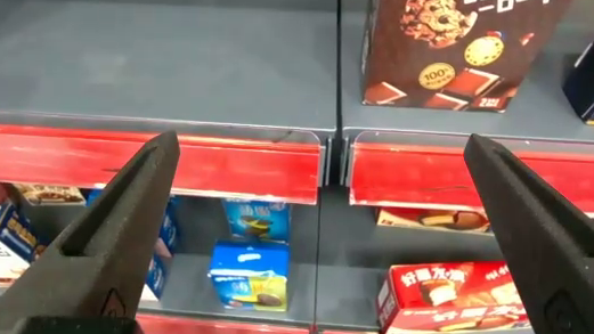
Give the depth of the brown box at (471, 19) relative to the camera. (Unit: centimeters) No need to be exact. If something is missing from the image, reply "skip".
Approximately 18 centimetres.
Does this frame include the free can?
No.
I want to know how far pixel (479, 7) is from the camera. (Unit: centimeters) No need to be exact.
Approximately 18 centimetres.
